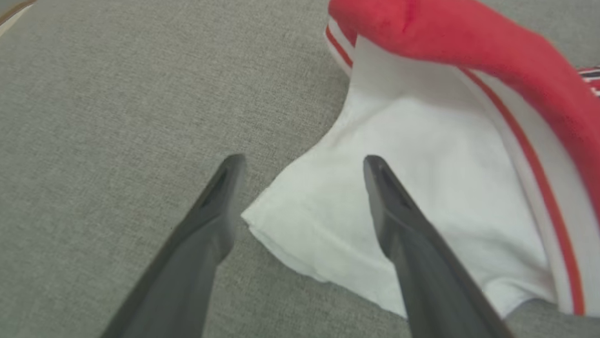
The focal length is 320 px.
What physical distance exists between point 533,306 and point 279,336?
4.44 inches

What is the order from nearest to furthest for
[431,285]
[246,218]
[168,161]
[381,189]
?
[431,285] → [381,189] → [246,218] → [168,161]

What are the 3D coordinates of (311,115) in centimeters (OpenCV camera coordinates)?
(0.7, -3.0, 17.3)

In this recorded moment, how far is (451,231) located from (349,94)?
7.7cm

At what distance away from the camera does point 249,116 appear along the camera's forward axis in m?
0.174

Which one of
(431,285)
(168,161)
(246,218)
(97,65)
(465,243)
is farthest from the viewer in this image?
(97,65)

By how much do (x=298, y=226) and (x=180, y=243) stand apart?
0.071m

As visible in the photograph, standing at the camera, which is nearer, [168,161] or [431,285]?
[431,285]

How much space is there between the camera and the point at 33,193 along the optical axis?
0.165m

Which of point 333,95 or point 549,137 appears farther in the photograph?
point 333,95

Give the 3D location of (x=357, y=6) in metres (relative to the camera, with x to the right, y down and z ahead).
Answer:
(0.019, -0.055, 0.102)

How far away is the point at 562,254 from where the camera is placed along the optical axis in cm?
10.2

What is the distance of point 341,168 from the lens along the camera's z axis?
0.140 m

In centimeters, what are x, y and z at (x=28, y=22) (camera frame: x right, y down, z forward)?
(-18.8, -10.1, 21.3)

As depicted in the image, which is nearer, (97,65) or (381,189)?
(381,189)

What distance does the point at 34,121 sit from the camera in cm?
18.1

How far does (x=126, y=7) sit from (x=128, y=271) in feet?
0.575

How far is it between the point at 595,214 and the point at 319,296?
4.22 inches

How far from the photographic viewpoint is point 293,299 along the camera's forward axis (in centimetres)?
14.4

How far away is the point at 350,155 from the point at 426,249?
0.245ft

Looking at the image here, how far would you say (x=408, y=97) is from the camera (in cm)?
13.4

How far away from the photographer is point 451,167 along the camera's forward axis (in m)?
0.122

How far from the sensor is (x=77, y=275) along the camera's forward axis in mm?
150
